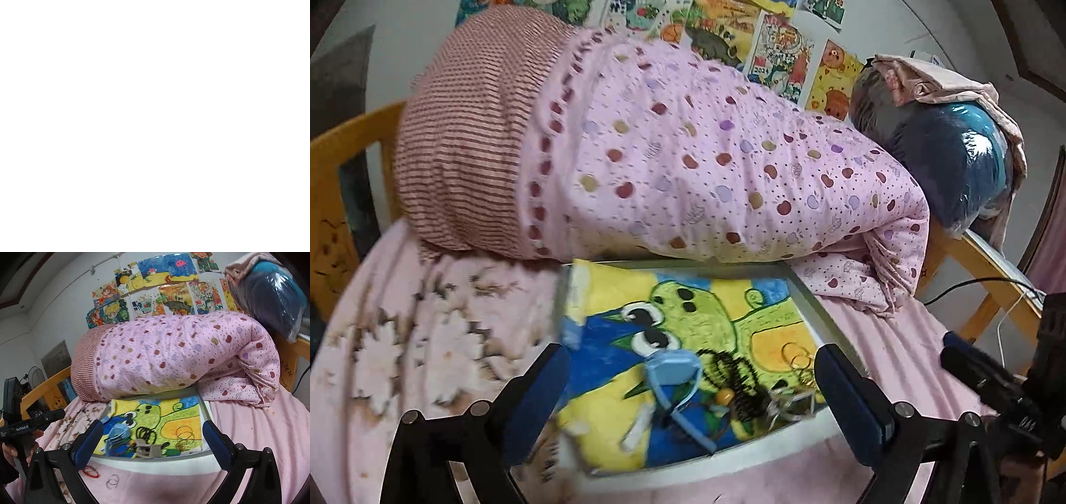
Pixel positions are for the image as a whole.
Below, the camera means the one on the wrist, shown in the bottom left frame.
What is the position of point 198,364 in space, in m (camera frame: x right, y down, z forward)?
(0.116, -0.059, 0.287)

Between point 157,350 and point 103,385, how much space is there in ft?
0.760

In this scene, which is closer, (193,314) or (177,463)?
(177,463)

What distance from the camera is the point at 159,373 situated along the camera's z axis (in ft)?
1.106

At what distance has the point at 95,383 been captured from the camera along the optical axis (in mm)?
456

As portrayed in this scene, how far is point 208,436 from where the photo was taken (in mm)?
96

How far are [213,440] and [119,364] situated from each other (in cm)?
38.2

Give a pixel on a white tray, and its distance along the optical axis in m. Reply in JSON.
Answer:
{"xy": [155, 463], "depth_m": 0.236}

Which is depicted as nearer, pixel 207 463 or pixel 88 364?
pixel 207 463

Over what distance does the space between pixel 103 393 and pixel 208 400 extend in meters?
0.388

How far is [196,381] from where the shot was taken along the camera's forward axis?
397mm

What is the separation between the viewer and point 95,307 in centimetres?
92.0

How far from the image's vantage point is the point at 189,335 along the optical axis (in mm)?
297

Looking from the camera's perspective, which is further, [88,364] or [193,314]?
[193,314]

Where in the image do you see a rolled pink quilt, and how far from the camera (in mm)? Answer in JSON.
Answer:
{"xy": [174, 356], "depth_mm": 307}

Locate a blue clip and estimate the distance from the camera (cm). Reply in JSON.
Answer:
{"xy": [118, 432], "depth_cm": 30.7}

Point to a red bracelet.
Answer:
[90,471]

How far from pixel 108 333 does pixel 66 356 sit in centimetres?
121.7

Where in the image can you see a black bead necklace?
(145, 432)

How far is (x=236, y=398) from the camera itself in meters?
0.287

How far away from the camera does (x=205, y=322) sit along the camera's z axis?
0.943ft

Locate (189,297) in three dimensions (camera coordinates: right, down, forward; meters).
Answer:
(0.305, -0.765, 0.770)

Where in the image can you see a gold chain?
[181,445]
